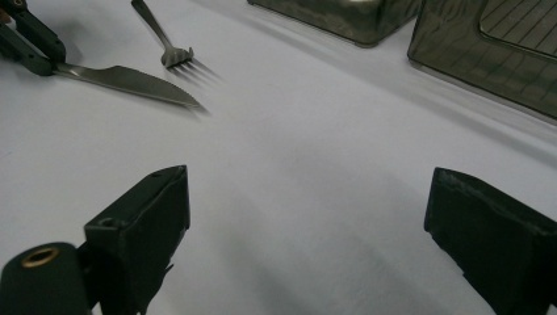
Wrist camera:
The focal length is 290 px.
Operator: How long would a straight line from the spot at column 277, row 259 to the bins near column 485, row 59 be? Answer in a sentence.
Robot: The distance separating the spot at column 277, row 259 and the bins near column 485, row 59 is roughly 156 mm.
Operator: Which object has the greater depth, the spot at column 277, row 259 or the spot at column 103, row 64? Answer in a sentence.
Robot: Comparing how far the spot at column 277, row 259 and the spot at column 103, row 64 are from the camera, the farther is the spot at column 103, row 64.
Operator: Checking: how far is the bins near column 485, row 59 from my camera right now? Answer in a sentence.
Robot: The bins near column 485, row 59 appear at a camera distance of 158 mm.
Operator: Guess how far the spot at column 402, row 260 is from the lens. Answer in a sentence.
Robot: The camera's distance to the spot at column 402, row 260 comes out to 117 mm.
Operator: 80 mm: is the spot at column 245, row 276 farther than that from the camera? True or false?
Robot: True.
